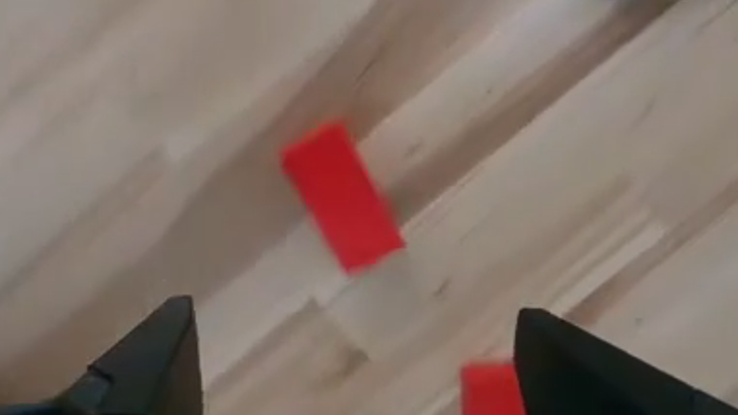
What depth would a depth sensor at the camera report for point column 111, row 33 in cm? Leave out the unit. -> 27.3
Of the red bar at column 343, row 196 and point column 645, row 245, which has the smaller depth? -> red bar at column 343, row 196
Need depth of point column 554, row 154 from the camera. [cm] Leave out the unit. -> 30.2
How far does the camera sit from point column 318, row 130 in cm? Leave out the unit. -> 28.9
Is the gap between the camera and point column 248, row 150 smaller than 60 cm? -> Yep
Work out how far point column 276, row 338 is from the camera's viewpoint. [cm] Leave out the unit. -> 30.3
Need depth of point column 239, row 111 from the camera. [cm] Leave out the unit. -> 28.4
